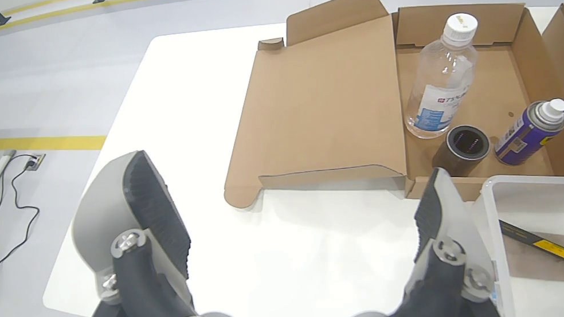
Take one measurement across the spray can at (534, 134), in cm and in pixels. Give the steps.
True size ≈ 4.6 cm
Endpoints: (519, 116), (544, 145)
Size in pixels = √((544 - 519)² + (145 - 116)²) = 38 px
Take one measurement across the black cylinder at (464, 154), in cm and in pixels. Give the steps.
True size ≈ 4.8 cm
Endpoints: (444, 141), (479, 163)
Size in pixels = √((479 - 444)² + (163 - 141)²) = 41 px
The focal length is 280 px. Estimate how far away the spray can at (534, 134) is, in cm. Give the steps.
Depth = focal length · true size / size in pixels = 280 · 4.6 / 38 = 33.9 cm
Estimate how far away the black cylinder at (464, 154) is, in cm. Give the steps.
Depth = focal length · true size / size in pixels = 280 · 4.8 / 41 = 32.8 cm
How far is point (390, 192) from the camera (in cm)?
39.2
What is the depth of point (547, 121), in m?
0.295
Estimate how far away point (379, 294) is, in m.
0.335
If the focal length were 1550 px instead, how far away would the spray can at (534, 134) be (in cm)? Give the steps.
Depth = focal length · true size / size in pixels = 1550 · 4.6 / 38 = 187.6 cm
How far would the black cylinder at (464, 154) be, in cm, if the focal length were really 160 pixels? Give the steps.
Depth = focal length · true size / size in pixels = 160 · 4.8 / 41 = 18.7 cm
